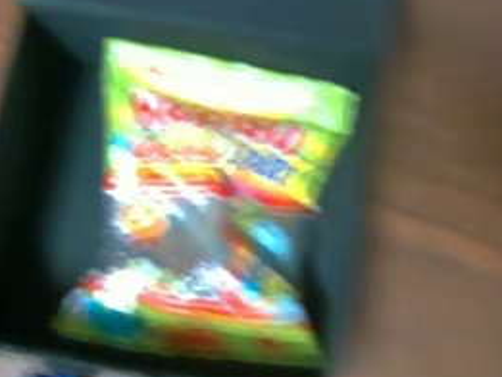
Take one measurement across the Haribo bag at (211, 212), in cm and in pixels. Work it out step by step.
Real size ~ 16.3 cm
Opposite edges: (186, 353), (239, 64)
Apparent size = sqrt((239 - 186)**2 + (353 - 64)**2) = 294 px
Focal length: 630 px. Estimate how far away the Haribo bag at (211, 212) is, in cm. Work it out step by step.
Depth = focal length * real size / apparent size = 630 * 16.3 / 294 = 34.9 cm
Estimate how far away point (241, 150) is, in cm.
35.8
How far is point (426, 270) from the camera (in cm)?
37.0
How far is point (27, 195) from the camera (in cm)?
36.9
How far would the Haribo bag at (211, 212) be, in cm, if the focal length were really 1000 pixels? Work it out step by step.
Depth = focal length * real size / apparent size = 1000 * 16.3 / 294 = 55.4 cm
